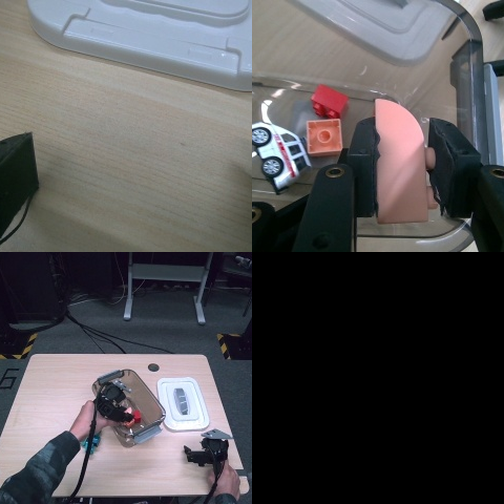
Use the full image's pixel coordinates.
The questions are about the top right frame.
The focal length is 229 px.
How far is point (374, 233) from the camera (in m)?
0.09
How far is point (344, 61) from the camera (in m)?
0.27
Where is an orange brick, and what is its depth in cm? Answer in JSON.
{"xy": [323, 138], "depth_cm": 21.9}
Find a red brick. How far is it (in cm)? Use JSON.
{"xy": [330, 101], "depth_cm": 22.0}
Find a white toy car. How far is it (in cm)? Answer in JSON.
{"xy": [277, 153], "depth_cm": 19.0}
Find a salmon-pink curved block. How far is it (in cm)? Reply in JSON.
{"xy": [399, 162], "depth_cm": 9.7}
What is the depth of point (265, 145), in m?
0.19
